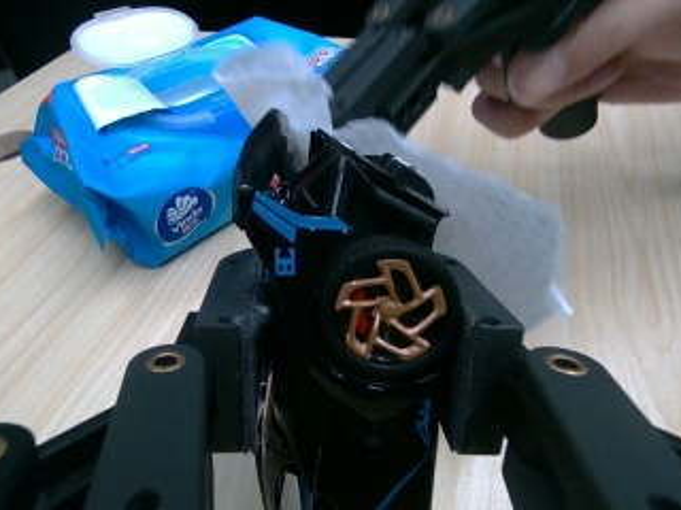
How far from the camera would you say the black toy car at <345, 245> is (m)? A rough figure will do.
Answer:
Depth: 0.08 m.
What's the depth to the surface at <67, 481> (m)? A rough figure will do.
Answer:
About 0.06 m from the camera.
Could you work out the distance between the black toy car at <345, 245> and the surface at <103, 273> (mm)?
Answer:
About 216 mm.
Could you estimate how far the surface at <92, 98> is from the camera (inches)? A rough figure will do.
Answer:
That's 9 in.
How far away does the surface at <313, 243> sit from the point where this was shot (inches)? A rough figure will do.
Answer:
3 in or so.
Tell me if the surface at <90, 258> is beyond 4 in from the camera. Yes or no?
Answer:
Yes
